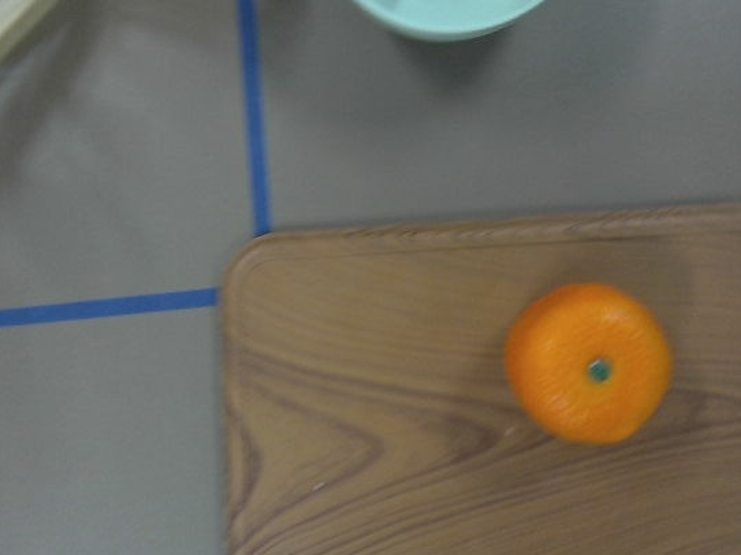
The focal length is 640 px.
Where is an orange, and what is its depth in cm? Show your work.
Position in the image: (588, 354)
Endpoints: (533, 418), (644, 307)
Apparent size = √((644 − 533)² + (418 − 307)²) = 157 px
Physical size ≈ 7.2 cm
Distance = focal length × physical size ÷ apparent size = 640 × 7.2 ÷ 157 = 29.4 cm
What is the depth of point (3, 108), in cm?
36.8
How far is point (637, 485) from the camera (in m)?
0.319
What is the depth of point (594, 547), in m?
0.323
